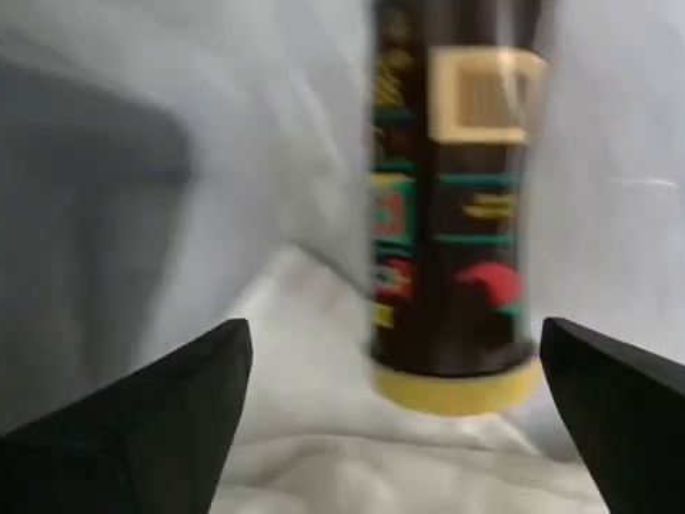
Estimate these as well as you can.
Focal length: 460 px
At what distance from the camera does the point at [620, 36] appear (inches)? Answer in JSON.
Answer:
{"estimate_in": 5.5}
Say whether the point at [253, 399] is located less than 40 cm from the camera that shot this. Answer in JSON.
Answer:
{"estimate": true}
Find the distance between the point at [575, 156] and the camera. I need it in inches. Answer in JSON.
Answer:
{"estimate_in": 5.9}
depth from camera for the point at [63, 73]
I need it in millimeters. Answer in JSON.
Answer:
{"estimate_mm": 189}
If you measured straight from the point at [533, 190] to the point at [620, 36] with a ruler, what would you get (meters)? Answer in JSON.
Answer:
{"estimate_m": 0.052}
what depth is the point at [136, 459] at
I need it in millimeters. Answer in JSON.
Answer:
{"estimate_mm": 62}
